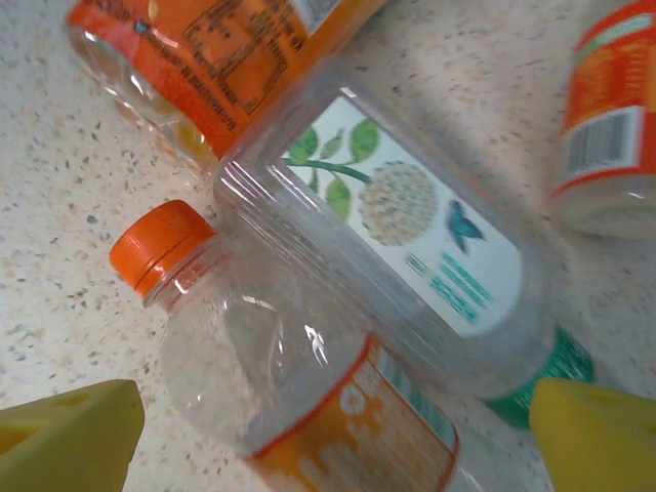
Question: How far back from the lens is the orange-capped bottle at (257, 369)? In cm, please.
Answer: Maybe 10.3 centimetres.

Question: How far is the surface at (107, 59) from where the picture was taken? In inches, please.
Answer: About 3.9 inches.

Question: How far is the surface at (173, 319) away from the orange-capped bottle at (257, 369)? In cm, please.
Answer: ~2.8 centimetres

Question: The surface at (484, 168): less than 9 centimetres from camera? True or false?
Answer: False.

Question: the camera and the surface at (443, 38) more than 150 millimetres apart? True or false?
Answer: True.

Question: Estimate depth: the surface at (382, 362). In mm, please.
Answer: 114 millimetres from the camera.

